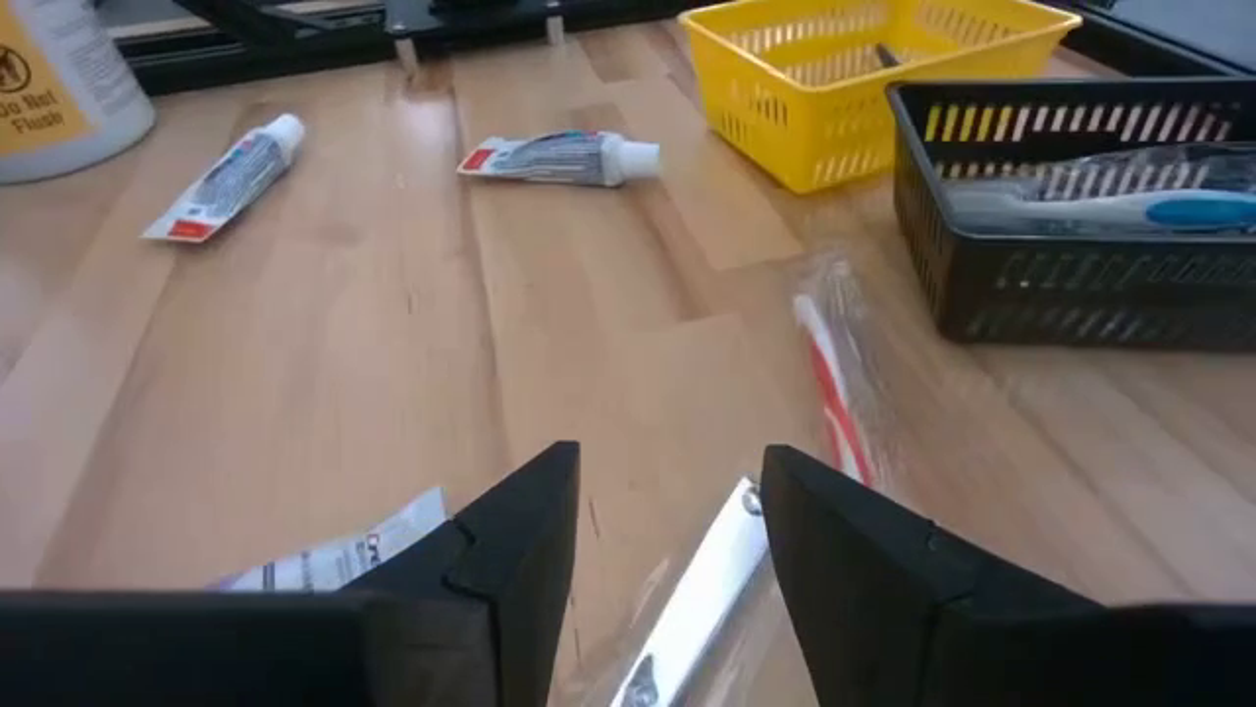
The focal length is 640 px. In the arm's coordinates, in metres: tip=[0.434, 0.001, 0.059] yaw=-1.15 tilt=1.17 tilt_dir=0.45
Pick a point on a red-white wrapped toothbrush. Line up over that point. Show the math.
Red-white wrapped toothbrush: at (835, 393)
Going straight down, the gripper lands at: (684, 629)
Error right in the image: about 0.056 m
Error up in the image: about 0.080 m
Image right, in the arm's axes = (cos(yaw), sin(yaw)) = (cos(-1.15), sin(-1.15)) = (0.408, -0.913)
Image up, in the arm's axes = (-sin(yaw), cos(yaw)) = (0.913, 0.408)
Move = error right * image right + error up * image up = 0.056 * (0.408, -0.913) + 0.080 * (0.913, 0.408) = (0.096, -0.018) m
Target = tip + move = (0.434, 0.001) + (0.096, -0.018) = (0.530, -0.017) m
Length of the move = sqrt(0.096^2 + (-0.018)^2) = 0.098 m
Lined up before moving (within 0.02 m)? 0.098 >= 0.02, so no
